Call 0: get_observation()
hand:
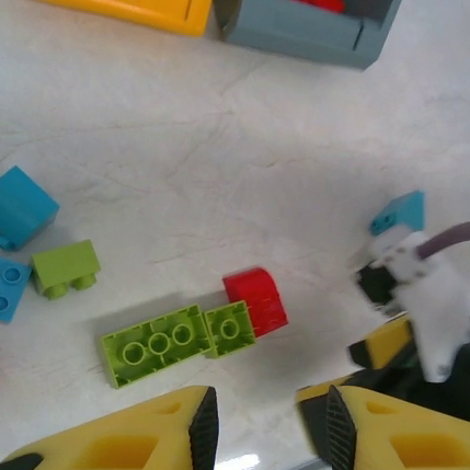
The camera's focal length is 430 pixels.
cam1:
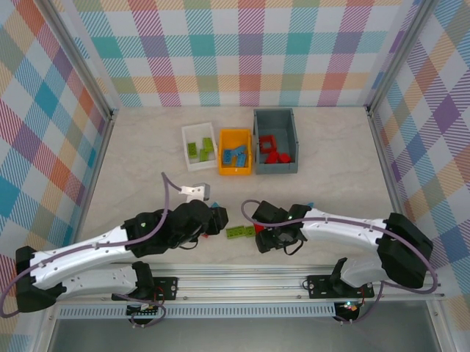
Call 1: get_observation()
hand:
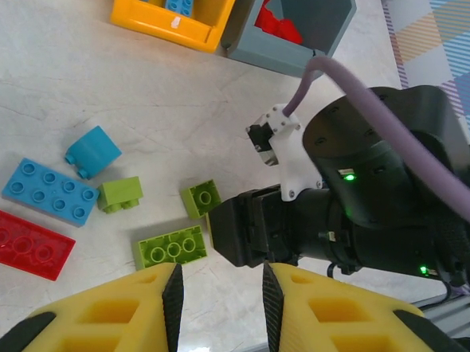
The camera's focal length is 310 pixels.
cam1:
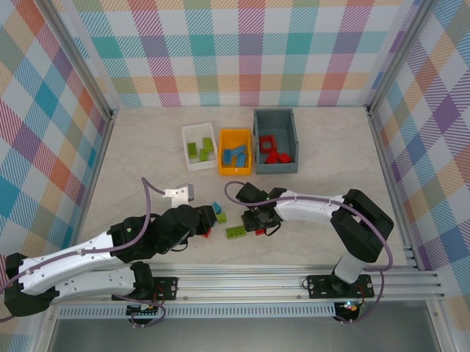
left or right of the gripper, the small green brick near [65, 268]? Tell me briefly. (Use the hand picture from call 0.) Confirmed: left.
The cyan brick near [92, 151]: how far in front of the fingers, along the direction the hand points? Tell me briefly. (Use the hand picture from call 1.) 17.2 cm ahead.
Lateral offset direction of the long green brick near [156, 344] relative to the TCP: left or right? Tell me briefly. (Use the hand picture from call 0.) left
